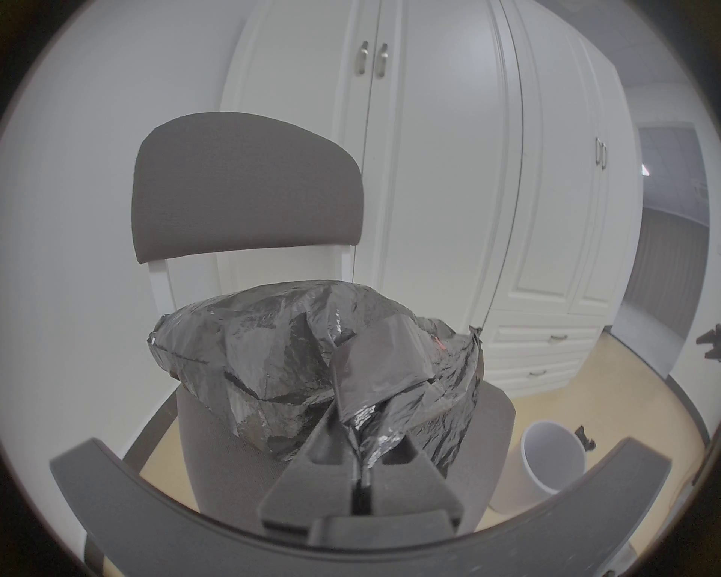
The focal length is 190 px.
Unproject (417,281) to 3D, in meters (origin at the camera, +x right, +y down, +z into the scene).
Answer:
(0.142, -0.020, 0.481)

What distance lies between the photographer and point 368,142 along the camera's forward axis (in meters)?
0.367

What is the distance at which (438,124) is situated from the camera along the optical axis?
0.341 metres

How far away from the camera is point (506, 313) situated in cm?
50.5

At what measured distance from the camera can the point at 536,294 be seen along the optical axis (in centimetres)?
48.0

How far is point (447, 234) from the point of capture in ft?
1.424

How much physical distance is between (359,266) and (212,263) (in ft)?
1.403

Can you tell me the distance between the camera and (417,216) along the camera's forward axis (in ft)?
1.388

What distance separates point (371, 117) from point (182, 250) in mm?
442

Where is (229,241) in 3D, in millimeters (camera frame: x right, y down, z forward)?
(-175, -63, 225)

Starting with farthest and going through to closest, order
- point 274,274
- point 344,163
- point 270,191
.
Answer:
point 274,274 → point 344,163 → point 270,191

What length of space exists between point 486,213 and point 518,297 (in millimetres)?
280

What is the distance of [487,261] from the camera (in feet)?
1.483

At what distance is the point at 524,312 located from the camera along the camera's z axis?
0.502 meters

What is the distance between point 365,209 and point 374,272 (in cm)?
15.0

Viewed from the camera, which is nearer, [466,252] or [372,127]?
[372,127]

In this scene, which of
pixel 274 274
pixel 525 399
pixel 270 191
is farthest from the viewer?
pixel 525 399

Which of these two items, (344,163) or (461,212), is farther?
(461,212)

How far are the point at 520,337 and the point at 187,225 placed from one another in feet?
2.861

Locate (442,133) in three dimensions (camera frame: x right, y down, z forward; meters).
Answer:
(0.186, -0.352, 0.348)

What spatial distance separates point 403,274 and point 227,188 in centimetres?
40.0

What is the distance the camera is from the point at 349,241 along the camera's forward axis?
39.3cm

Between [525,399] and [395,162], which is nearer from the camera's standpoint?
[395,162]
